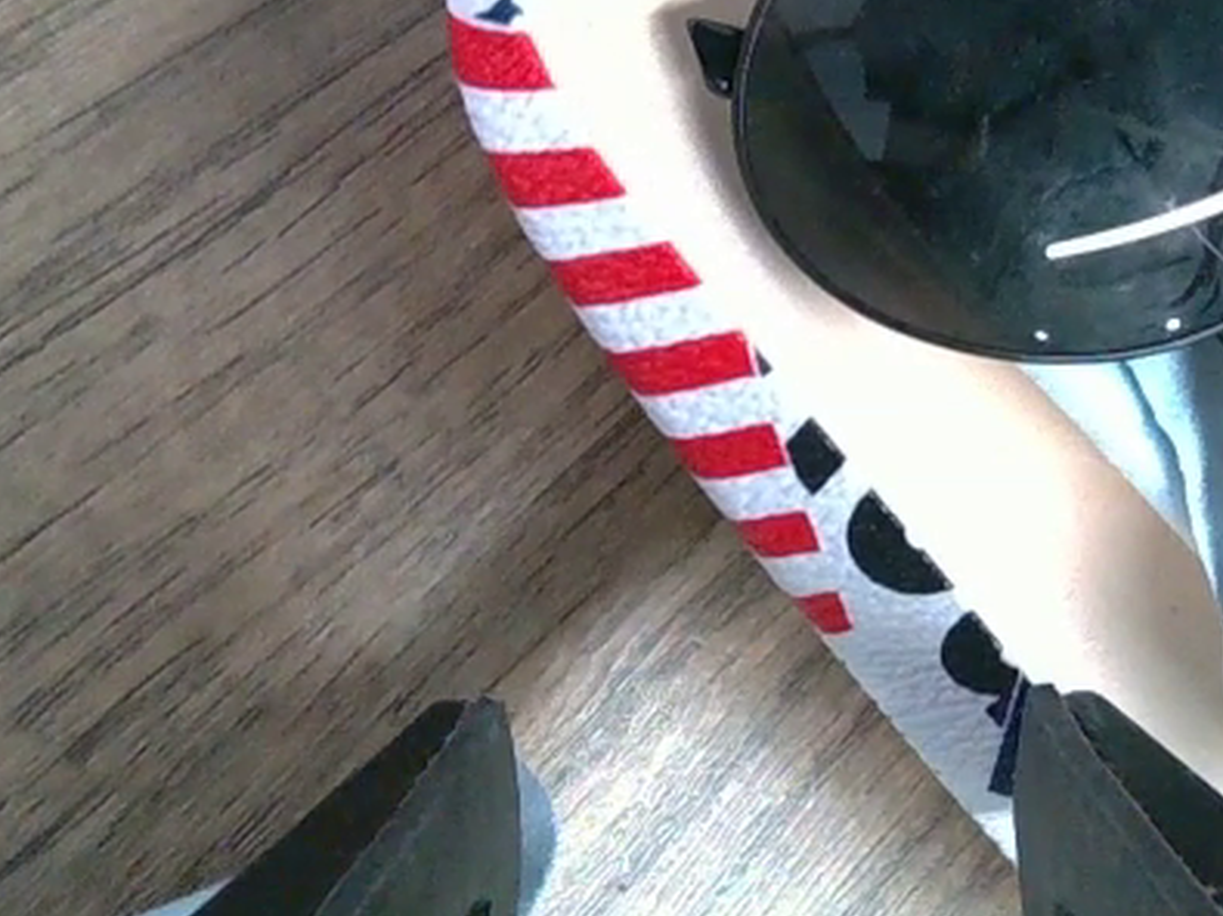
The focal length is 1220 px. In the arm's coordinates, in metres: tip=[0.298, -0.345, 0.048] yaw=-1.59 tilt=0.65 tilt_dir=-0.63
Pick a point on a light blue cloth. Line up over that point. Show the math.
Light blue cloth: pixel (1178, 416)
Spot straight below the gripper: (629, 678)
Gap right in the image ≈ 0.057 m
Gap up in the image ≈ 0.027 m
Image right, in the arm's axes = (cos(yaw), sin(yaw)) = (cos(-1.59), sin(-1.59)) = (-0.019, -1.000)
Image up, in the arm's axes = (-sin(yaw), cos(yaw)) = (1.000, -0.019)
Move = gap right × image right + gap up × image up = 0.057 × (-0.019, -1.000) + 0.027 × (1.000, -0.019) = (0.026, -0.058) m
Target = tip + move = (0.298, -0.345) + (0.026, -0.058) = (0.324, -0.403) m
Distance to move = √(0.026² + (-0.058)²) = 0.064 m
Already lined up (within 0.02 m)? 0.064 ≥ 0.02, so no
